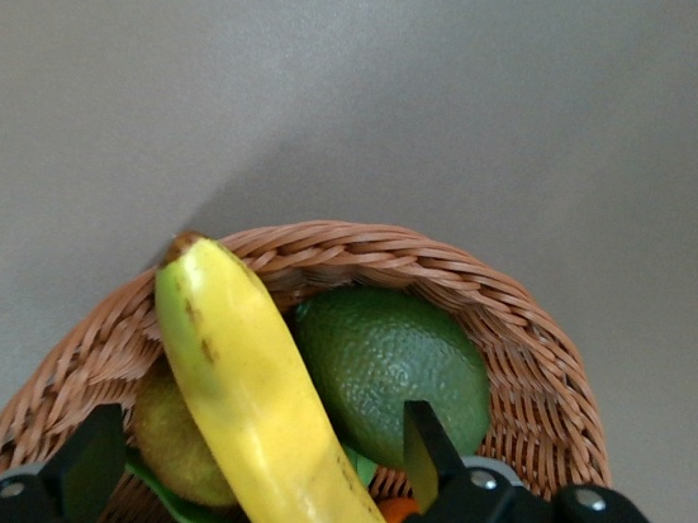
- If I pad the canvas so the banana ends up centred, which side needs no padding, right or left?
- right
- To slide the banana to the horizontal centre of the photo, which way should it move, right or left?
- right
